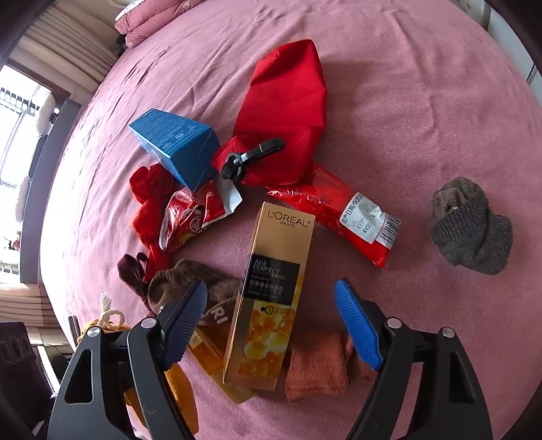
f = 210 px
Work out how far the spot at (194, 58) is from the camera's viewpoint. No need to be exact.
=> about 12 in
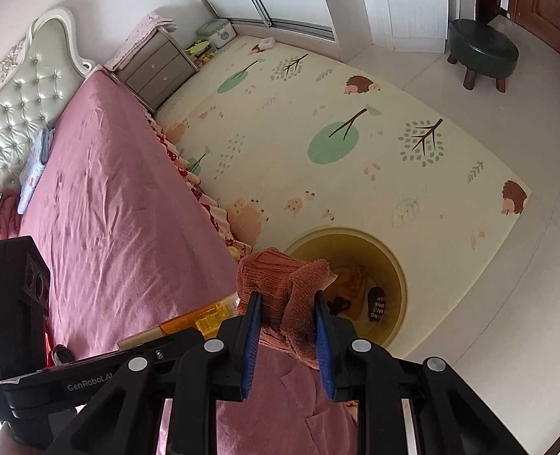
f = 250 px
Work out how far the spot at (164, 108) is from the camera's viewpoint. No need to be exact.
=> about 56 in
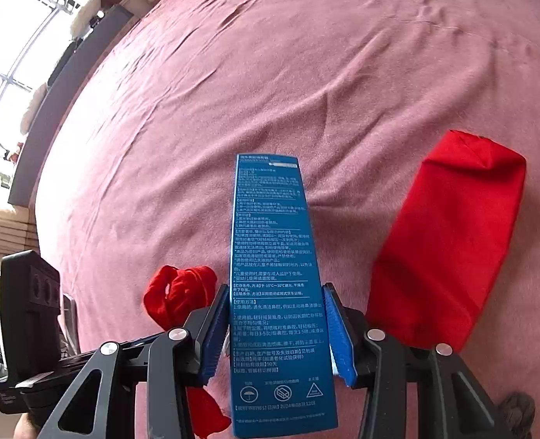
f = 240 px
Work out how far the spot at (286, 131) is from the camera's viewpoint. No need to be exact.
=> about 9 in
